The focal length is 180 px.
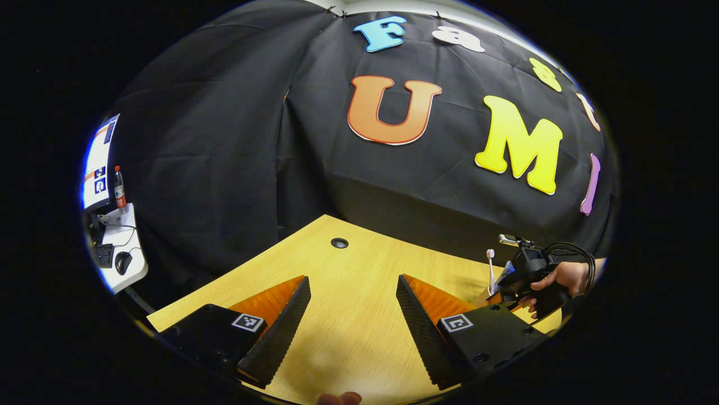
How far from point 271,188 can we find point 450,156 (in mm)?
661

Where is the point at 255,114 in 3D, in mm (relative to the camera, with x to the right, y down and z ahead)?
(-375, -388, 494)

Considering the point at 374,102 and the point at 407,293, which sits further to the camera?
the point at 374,102

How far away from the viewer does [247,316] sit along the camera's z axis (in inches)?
2.63

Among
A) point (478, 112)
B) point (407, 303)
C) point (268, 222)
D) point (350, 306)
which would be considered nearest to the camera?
point (407, 303)

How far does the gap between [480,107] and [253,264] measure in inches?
31.66

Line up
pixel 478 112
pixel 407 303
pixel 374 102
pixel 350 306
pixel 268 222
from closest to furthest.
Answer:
pixel 407 303
pixel 350 306
pixel 478 112
pixel 374 102
pixel 268 222

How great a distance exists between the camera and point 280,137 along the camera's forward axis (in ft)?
1.966

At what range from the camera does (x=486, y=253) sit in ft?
1.698

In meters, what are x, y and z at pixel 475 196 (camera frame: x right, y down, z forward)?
(0.365, -0.043, 0.476)

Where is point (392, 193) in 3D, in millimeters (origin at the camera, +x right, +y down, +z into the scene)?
(111, -53, 573)

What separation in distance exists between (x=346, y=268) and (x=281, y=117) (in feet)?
2.120

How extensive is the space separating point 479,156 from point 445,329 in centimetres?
55.4

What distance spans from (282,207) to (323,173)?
0.840 ft

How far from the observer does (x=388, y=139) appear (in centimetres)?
52.4

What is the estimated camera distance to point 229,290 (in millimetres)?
252

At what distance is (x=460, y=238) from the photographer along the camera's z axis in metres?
0.537

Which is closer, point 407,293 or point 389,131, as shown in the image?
point 407,293

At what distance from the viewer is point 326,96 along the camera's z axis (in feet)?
1.737

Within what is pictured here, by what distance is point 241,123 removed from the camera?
47.4cm

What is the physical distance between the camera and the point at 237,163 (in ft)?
1.736

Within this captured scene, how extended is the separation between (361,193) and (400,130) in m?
0.275

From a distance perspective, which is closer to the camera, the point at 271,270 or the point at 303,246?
the point at 271,270
